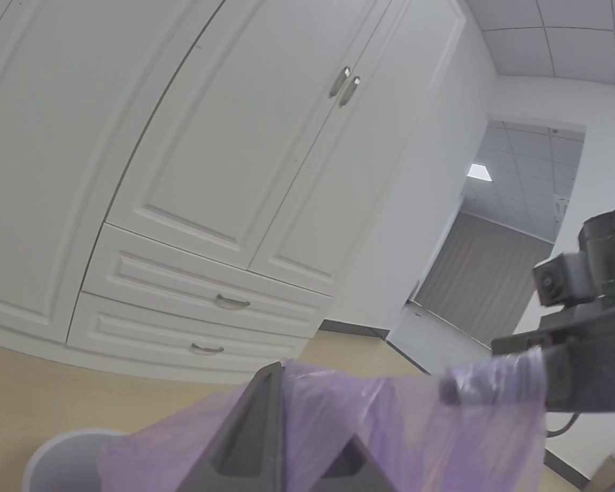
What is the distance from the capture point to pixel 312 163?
0.766m

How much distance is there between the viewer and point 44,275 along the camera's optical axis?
1.539 ft

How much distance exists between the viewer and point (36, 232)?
432 millimetres

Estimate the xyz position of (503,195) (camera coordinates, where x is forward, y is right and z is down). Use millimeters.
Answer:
(4712, 3797, -912)

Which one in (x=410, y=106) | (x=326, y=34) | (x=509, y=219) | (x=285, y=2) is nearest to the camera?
(x=285, y=2)

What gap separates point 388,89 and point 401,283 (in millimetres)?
1831

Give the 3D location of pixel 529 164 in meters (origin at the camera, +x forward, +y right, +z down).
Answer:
(3.348, 3.265, -1.122)

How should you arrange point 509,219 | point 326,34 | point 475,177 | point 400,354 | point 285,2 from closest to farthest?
1. point 285,2
2. point 326,34
3. point 400,354
4. point 475,177
5. point 509,219

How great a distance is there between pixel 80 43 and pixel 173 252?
511 mm

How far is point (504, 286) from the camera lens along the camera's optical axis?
18.164 feet

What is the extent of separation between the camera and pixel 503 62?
2.051m

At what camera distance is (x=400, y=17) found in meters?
0.737

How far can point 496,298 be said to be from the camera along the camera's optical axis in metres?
5.581

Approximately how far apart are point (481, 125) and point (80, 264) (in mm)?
3064

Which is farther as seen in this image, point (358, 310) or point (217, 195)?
point (358, 310)

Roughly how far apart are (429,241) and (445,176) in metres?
0.580

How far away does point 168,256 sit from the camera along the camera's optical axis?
629 mm

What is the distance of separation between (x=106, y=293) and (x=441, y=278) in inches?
274.00

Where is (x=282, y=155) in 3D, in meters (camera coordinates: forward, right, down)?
(0.707, -0.063, -0.239)

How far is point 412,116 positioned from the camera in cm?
92.6

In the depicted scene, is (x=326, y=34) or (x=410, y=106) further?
(x=410, y=106)

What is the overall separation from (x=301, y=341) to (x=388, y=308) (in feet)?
5.139

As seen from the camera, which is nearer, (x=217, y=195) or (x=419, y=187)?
(x=217, y=195)
